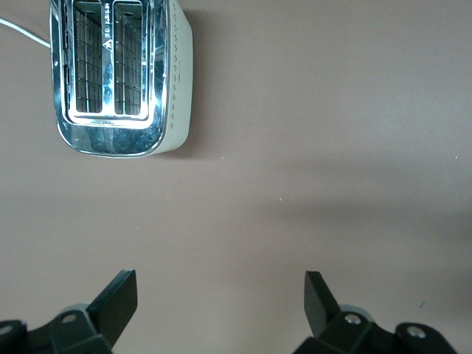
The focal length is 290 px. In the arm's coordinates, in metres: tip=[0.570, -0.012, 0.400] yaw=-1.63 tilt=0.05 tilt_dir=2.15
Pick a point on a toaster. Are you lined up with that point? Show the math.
Toaster: at (122, 53)
Going straight down, the gripper lands at: (241, 187)
Gap right in the image ≈ -0.156 m
Gap up in the image ≈ 0.211 m
Image right, in the arm's axes = (cos(yaw), sin(yaw)) = (cos(-1.63), sin(-1.63)) = (-0.059, -0.998)
Image up, in the arm's axes = (-sin(yaw), cos(yaw)) = (0.998, -0.059)
Move = gap right × image right + gap up × image up = -0.156 × (-0.059, -0.998) + 0.211 × (0.998, -0.059) = (0.220, 0.143) m
Goal = tip + move = (0.570, -0.012) + (0.220, 0.143) = (0.790, 0.131) m
Distance to move = √(0.220² + 0.143²) = 0.262 m
Lined up (within 0.02 m)? 0.262 ≥ 0.02, so no
